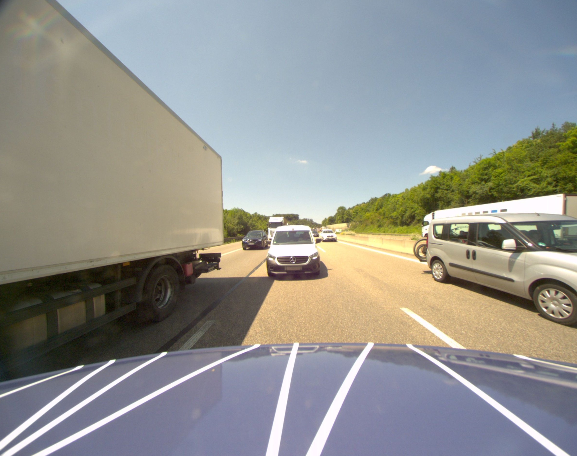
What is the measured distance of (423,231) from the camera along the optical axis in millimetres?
6721

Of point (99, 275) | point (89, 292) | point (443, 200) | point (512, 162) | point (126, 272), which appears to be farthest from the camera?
point (443, 200)

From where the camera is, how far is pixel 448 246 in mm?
5846

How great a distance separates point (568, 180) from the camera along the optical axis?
27.4 m

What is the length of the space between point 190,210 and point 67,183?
2.58 m

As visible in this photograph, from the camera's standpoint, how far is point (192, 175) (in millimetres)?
5164

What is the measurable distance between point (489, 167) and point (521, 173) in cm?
780

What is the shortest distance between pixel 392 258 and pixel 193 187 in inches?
424

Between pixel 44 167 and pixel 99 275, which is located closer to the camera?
pixel 44 167

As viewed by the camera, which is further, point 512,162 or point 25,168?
point 512,162

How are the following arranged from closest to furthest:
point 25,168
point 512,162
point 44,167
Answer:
point 25,168 → point 44,167 → point 512,162

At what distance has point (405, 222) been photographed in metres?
68.4

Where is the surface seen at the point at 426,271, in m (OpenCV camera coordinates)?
(4.17, 1.33, 6.46)

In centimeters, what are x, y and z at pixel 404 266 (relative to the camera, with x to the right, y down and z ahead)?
(503, 169, 931)

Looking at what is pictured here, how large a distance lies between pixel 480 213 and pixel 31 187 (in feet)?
91.5

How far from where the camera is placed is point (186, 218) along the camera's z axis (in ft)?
15.8

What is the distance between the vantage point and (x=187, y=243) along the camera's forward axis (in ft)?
16.0

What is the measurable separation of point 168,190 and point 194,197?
1027 mm

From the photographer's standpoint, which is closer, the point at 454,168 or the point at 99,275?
the point at 99,275

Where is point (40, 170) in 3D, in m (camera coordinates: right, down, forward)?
(-2.36, -0.54, 2.21)

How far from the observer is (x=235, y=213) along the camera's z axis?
67.3 m

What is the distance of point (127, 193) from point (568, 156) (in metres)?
48.8

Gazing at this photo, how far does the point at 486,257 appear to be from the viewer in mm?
4291
